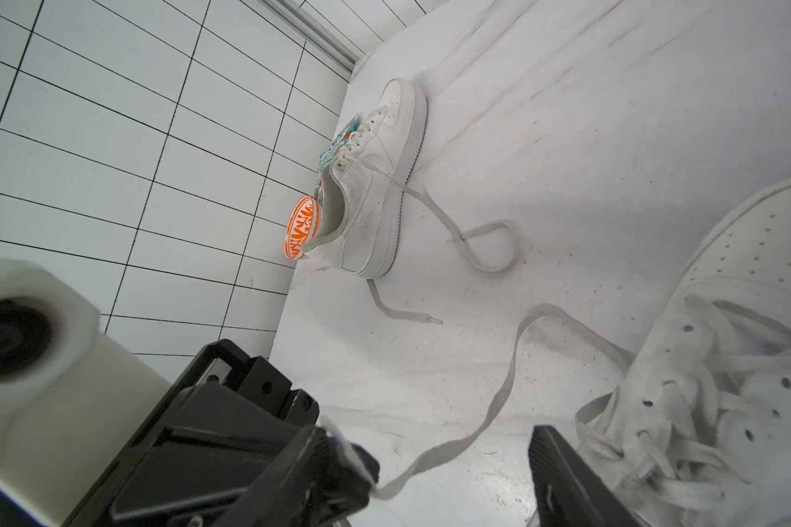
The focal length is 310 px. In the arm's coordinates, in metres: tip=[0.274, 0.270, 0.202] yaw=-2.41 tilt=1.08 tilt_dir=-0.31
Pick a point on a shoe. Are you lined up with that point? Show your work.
Shoe: pixel (733, 441)
Going straight down, the gripper lands at: (609, 423)
Offset right in the image ≈ 0.067 m
Offset up in the image ≈ -0.001 m
Image right, in the arm's axes = (cos(yaw), sin(yaw)) = (cos(-2.41), sin(-2.41)) = (-0.744, -0.668)
Image up, in the arm's axes = (-sin(yaw), cos(yaw)) = (0.668, -0.744)
Move = offset right × image right + offset up × image up = 0.067 × (-0.744, -0.668) + (-0.001) × (0.668, -0.744) = (-0.051, -0.044) m
Target = tip + move = (0.274, 0.270) + (-0.051, -0.044) = (0.223, 0.226) m
Distance to move = √((-0.051)² + (-0.044)²) = 0.067 m
Lined up (within 0.02 m)? 0.067 ≥ 0.02, so no
